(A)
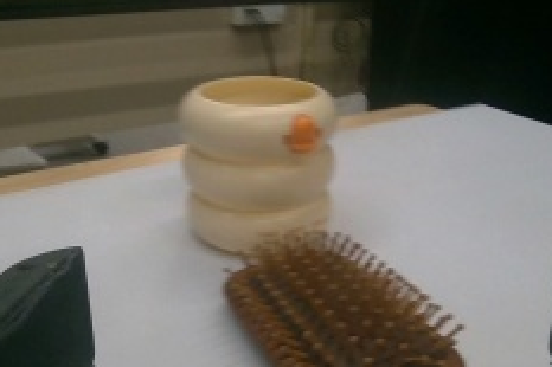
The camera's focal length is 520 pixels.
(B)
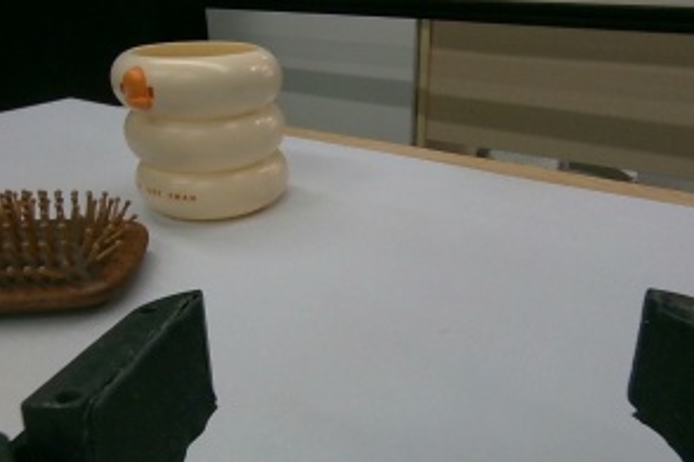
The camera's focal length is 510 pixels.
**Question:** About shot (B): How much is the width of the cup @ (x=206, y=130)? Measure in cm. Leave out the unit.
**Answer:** 9.5

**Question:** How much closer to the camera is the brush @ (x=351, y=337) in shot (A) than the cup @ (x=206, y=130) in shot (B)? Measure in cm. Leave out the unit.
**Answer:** 7.0

